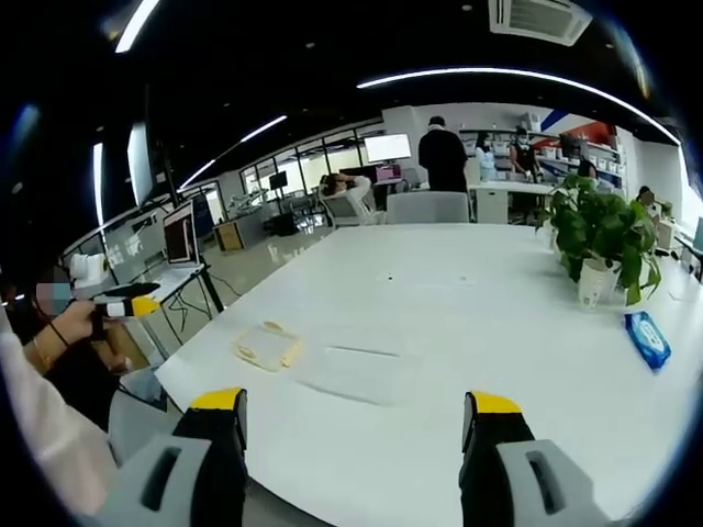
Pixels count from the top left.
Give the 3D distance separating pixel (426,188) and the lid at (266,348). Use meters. 2.782
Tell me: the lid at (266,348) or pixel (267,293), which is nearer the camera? lid at (266,348)
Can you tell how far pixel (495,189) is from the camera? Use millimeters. 2207
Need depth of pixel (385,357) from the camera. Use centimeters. 40.8
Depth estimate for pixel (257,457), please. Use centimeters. 25.4
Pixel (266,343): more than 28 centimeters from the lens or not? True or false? true
